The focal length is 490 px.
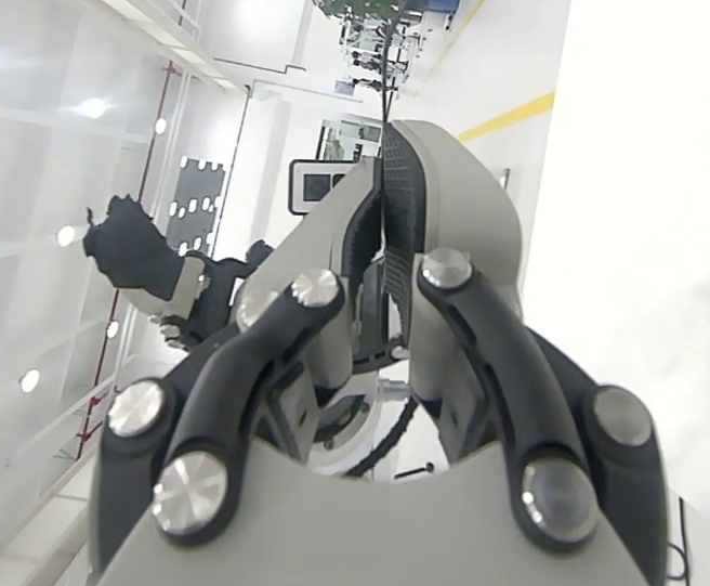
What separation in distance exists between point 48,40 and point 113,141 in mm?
1600

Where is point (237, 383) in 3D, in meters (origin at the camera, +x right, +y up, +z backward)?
(-0.017, -0.012, -0.078)

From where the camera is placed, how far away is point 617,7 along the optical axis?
0.477 metres

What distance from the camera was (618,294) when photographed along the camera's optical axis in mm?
469

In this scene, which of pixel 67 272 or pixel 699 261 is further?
pixel 67 272

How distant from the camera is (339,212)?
0.104 m

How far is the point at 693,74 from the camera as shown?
1.196 feet

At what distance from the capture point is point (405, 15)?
15.811ft

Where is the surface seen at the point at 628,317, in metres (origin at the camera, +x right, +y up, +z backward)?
(0.253, -0.018, -0.455)

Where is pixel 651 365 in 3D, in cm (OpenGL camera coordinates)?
(24.8, -5.4, -42.2)

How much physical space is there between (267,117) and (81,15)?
9.219ft

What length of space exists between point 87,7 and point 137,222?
6.808 m

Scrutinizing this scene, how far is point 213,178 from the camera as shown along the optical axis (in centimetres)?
751.2

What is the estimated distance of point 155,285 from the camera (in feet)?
0.640

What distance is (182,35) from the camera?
6.070 m

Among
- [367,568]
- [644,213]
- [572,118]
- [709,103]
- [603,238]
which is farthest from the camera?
[572,118]

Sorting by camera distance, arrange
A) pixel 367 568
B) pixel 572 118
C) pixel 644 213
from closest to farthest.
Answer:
pixel 367 568 < pixel 644 213 < pixel 572 118

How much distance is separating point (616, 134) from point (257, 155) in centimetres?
740.8

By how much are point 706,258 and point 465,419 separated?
36.9cm

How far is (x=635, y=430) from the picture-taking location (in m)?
0.074

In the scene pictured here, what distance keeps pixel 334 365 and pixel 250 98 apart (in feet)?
25.768

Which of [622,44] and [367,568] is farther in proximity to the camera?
[622,44]

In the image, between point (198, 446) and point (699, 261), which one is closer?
point (198, 446)
